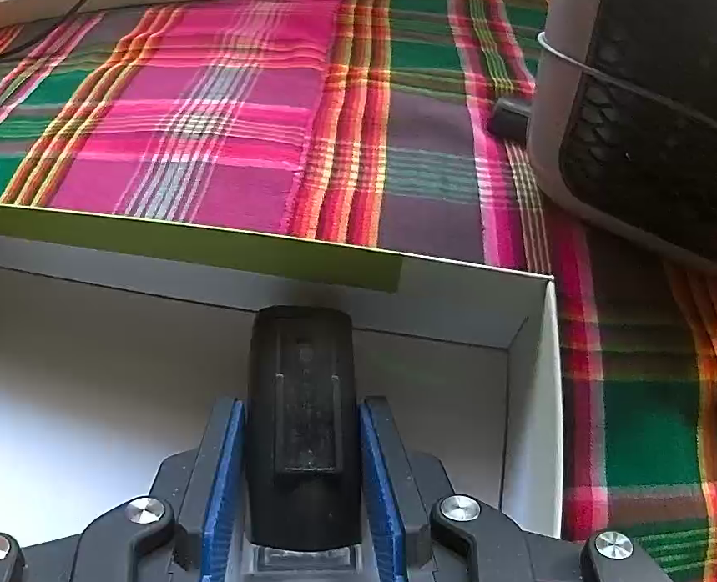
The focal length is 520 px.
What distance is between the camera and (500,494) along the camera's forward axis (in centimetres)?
12.0

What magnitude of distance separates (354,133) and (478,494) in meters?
0.144

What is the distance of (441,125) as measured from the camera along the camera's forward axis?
208 mm

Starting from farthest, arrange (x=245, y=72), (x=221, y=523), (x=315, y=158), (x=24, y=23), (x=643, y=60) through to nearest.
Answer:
(x=24, y=23), (x=245, y=72), (x=315, y=158), (x=643, y=60), (x=221, y=523)

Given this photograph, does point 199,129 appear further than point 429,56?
No

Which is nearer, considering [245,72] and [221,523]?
[221,523]

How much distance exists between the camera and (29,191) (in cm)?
17.8

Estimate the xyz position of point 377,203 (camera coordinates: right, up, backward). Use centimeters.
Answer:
(0.7, 3.1, -18.0)

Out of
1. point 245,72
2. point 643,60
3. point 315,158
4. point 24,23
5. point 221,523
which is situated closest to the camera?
point 221,523

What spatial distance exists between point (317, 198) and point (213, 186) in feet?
0.129

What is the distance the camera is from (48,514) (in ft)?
0.360

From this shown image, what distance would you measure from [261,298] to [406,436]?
0.180ft

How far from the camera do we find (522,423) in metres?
0.119

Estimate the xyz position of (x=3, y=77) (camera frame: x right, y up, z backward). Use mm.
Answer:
(-213, 133, -239)

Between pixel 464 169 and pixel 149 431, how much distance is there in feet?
0.476

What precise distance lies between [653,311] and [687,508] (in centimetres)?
6.8

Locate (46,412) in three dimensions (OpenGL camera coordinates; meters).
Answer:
(-0.089, -0.036, -0.126)

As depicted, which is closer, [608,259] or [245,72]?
[608,259]

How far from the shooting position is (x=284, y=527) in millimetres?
98

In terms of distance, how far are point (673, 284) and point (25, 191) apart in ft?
0.843

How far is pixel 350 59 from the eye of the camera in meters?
0.239

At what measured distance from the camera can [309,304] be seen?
5.50 inches

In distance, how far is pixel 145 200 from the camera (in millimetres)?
176
